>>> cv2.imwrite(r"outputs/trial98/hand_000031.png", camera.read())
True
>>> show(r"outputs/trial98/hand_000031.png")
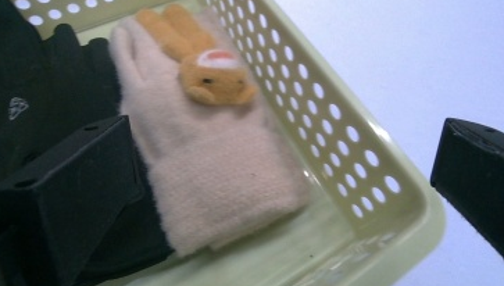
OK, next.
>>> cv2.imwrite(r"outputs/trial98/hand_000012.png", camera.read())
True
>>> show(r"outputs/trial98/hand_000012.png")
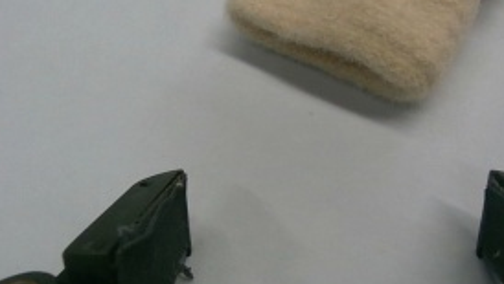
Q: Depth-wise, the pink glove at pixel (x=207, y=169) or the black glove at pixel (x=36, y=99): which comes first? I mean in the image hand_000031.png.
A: The pink glove.
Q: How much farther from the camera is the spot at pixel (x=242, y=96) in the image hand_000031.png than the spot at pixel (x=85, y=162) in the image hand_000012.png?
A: 0.054 meters.
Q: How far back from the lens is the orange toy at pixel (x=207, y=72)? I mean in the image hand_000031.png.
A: 0.169 meters.
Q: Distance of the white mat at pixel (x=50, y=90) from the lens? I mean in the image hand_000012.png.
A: 0.142 meters.
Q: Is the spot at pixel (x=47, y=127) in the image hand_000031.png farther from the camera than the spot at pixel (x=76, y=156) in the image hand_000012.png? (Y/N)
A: Y.
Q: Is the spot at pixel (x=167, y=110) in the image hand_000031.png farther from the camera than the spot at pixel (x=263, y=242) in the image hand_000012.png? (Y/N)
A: Y.
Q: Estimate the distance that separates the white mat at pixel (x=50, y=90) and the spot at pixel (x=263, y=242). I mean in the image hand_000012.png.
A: 0.089 meters.
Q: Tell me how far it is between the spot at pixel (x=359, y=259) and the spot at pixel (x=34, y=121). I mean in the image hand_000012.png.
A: 0.109 meters.
